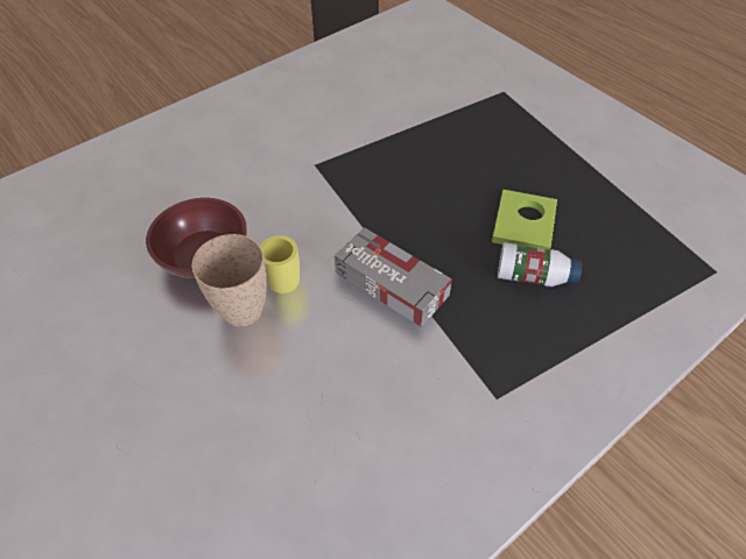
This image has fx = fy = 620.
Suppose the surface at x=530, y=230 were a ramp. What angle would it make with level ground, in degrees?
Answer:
0
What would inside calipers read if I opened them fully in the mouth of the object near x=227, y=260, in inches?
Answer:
2.9
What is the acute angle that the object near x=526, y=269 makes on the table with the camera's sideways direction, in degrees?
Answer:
12
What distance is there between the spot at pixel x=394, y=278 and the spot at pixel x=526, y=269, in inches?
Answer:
6.1
